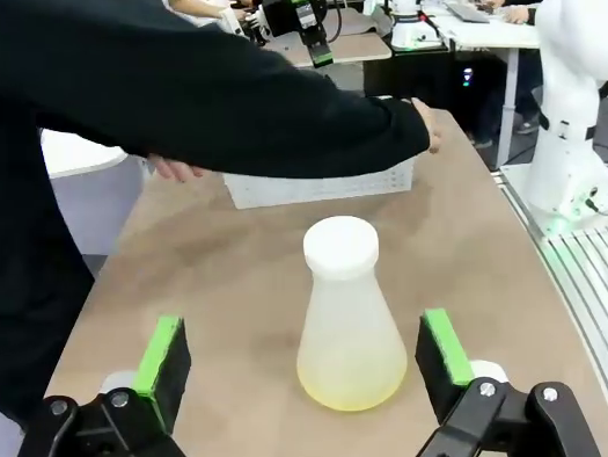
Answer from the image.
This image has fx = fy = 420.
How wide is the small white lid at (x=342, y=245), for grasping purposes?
around 50 millimetres

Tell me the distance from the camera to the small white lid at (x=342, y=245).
around 283 millimetres

